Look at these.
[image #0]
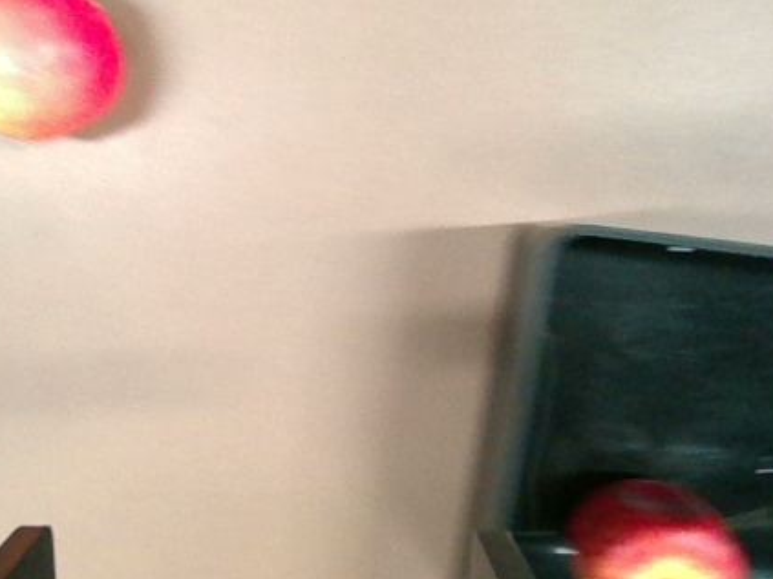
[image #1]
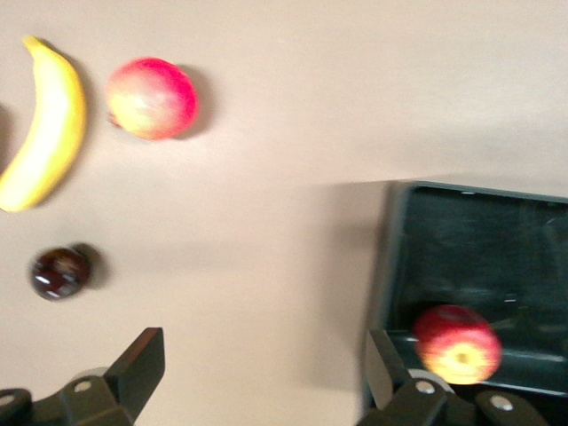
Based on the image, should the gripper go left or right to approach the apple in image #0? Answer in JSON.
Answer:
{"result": "right"}
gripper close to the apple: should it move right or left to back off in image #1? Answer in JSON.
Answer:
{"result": "left"}
